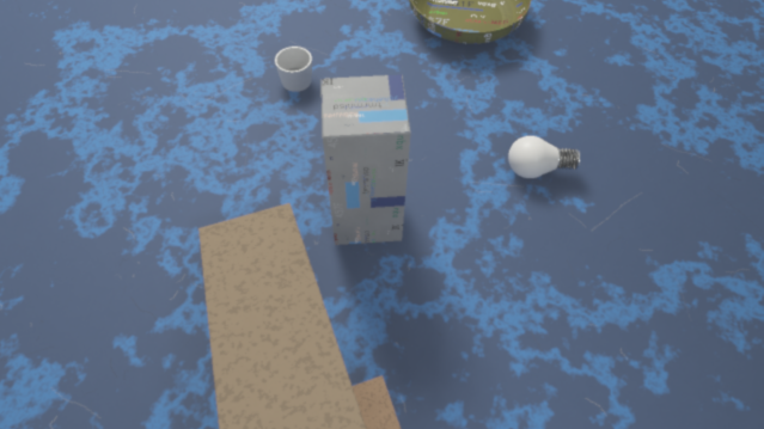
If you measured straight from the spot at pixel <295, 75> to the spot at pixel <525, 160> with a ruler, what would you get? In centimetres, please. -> About 20.8 centimetres.
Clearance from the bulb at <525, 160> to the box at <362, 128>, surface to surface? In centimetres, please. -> About 9.2 centimetres.
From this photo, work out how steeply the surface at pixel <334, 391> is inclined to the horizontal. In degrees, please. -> About 21 deg.
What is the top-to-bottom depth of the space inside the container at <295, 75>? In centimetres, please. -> About 2.2 centimetres.
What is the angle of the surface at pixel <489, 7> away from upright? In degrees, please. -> About 89 deg.
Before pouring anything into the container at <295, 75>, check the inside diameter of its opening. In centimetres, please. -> About 2.9 centimetres.
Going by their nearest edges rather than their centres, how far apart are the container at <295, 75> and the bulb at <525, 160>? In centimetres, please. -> About 18.6 centimetres.
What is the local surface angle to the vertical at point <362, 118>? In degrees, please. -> About 90 deg.
